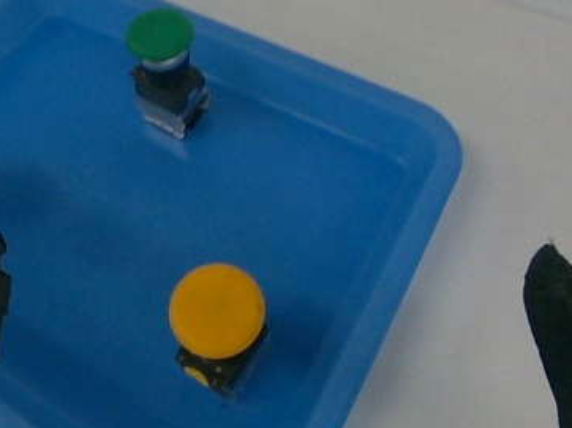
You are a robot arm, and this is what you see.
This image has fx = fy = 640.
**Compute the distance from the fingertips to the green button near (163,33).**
0.254 metres

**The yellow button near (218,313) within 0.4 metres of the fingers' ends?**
yes

